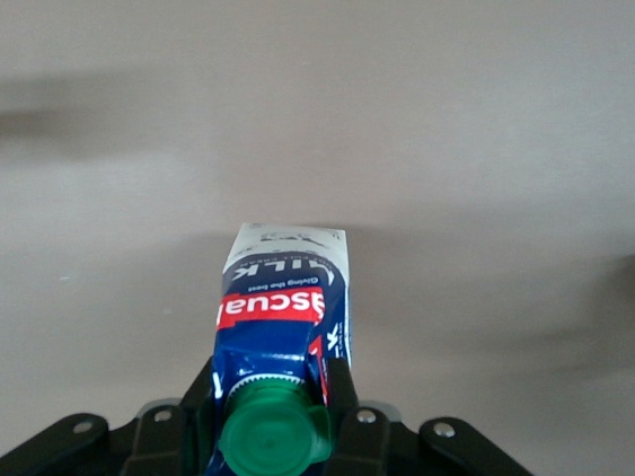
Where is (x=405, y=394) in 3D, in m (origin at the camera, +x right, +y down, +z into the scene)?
(0.085, 0.151, 0.425)

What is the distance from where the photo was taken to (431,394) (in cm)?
42.6

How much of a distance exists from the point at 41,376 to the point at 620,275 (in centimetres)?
56.1

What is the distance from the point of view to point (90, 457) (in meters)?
0.102

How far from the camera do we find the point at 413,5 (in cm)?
38.8

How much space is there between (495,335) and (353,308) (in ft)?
0.457

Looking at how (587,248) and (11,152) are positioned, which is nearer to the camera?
(11,152)

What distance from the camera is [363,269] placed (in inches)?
16.16

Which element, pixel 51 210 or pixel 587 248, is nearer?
pixel 51 210

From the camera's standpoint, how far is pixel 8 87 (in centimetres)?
37.8

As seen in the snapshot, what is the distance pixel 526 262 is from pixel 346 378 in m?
0.331

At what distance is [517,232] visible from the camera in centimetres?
41.4

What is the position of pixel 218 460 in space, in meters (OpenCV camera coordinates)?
(-0.032, 0.071, 0.138)

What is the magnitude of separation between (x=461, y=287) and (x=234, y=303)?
30.6 cm

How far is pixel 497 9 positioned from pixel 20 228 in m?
0.477

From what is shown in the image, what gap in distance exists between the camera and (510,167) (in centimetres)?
40.7

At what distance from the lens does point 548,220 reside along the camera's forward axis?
0.414 metres

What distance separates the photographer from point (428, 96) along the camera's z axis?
397 mm

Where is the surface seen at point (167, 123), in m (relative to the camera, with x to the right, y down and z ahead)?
(-0.135, -0.103, 0.388)

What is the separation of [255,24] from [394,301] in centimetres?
28.2

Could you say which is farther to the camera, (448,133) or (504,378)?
(504,378)
